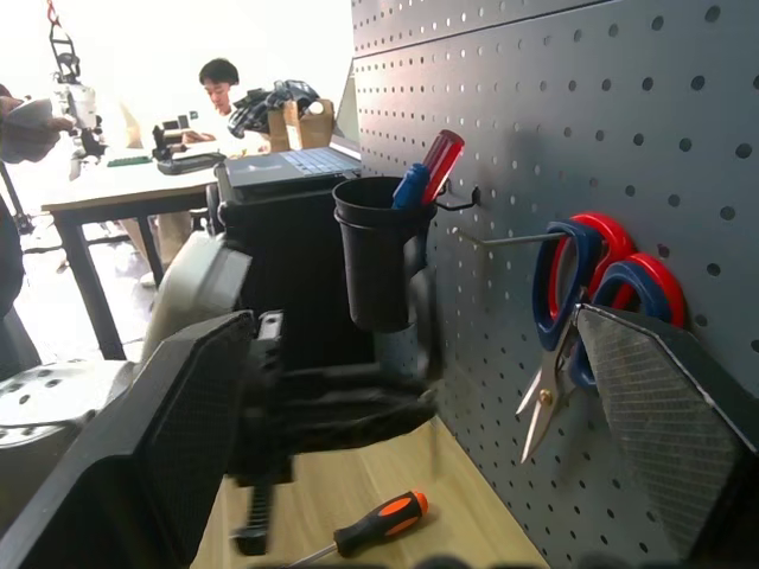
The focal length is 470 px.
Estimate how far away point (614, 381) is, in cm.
9.1
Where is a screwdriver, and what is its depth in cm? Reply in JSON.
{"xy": [355, 536], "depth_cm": 38.0}
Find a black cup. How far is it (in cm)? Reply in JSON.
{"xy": [380, 250], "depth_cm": 34.9}
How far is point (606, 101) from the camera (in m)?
0.225
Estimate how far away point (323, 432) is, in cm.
20.3
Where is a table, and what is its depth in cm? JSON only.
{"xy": [473, 529], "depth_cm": 39.2}
